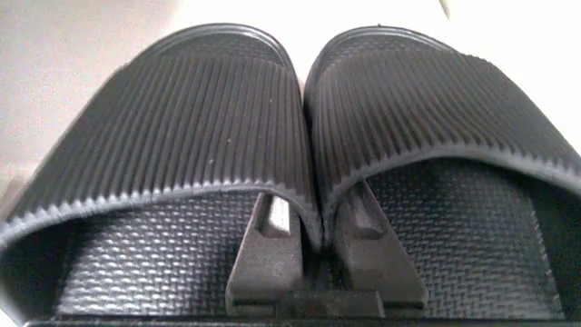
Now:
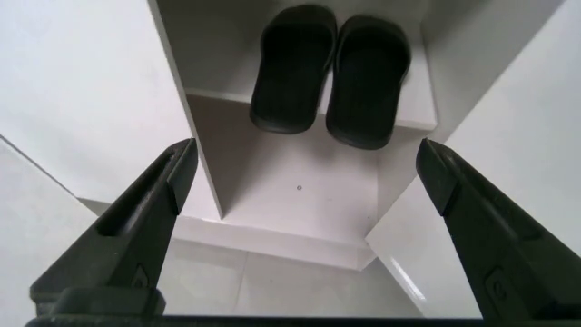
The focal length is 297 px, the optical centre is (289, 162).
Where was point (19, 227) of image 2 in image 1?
out of view
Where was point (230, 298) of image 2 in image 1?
out of view
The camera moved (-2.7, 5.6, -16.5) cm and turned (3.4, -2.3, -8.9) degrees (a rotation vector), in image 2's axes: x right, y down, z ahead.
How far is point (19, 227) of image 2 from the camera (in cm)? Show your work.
In image 1: out of view, so can't triangulate
Depth by eye ≈ 55.8 cm
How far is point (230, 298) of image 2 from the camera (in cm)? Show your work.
In image 1: out of view, so can't triangulate
Depth by eye ≈ 48.7 cm
